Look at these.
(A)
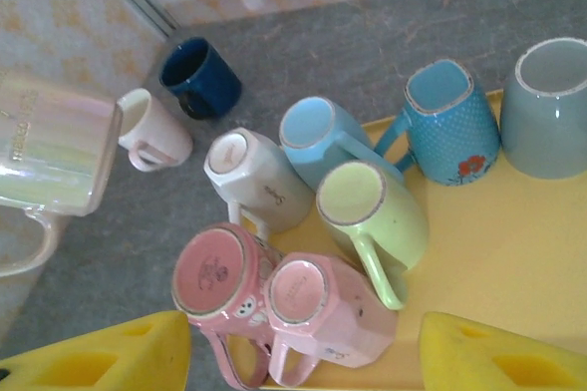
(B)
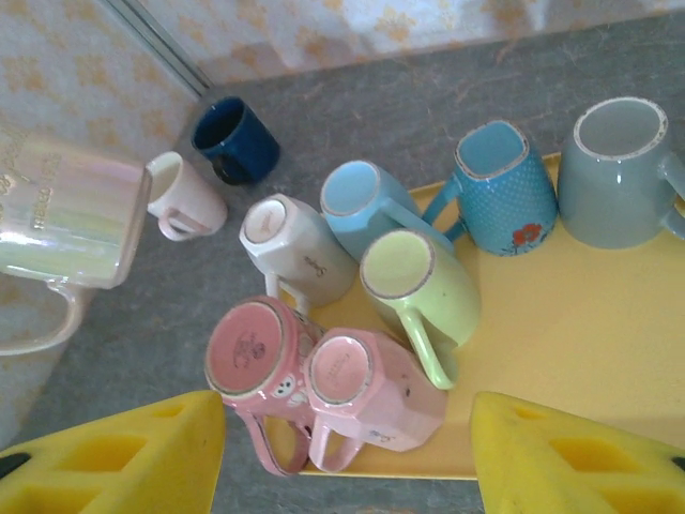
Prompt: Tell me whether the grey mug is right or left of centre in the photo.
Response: right

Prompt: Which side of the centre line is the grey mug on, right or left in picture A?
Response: right

